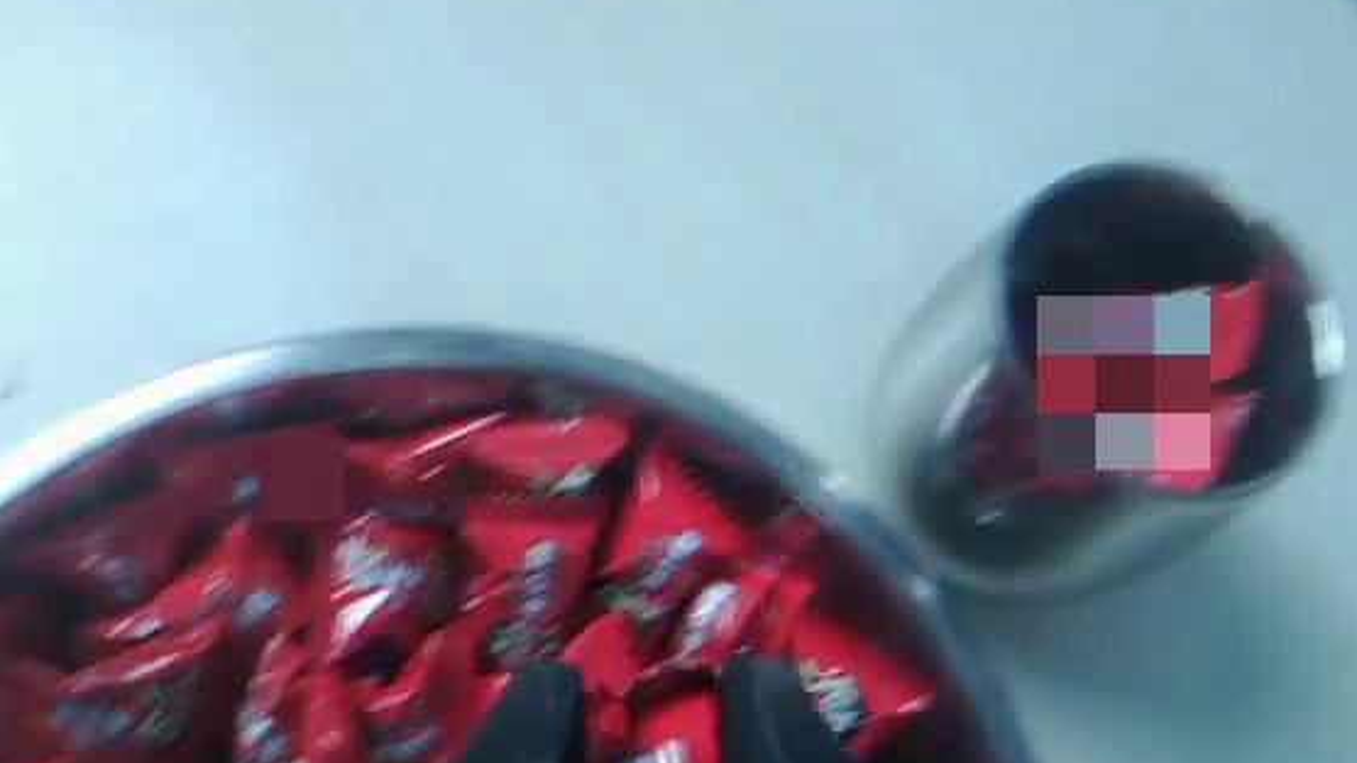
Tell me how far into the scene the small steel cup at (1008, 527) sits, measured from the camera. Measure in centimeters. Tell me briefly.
From the viewpoint of this photo, the small steel cup at (1008, 527) is 23.4 cm away.

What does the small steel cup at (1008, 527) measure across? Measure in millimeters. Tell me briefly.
The real-world width of the small steel cup at (1008, 527) is close to 88 mm.

